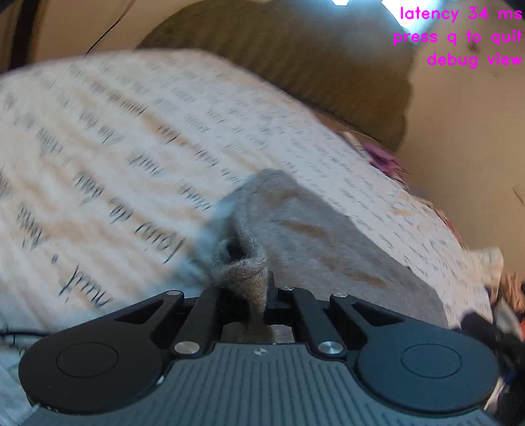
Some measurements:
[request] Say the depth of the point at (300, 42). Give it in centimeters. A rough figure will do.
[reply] 87 centimetres
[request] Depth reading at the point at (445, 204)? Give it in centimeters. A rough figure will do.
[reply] 162 centimetres
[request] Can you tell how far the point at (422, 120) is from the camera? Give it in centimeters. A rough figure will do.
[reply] 178 centimetres
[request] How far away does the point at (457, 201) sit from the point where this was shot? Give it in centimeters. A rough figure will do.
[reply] 153 centimetres
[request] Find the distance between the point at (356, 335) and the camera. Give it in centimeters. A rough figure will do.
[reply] 7 centimetres
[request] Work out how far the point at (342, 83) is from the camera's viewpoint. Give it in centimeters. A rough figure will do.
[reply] 114 centimetres
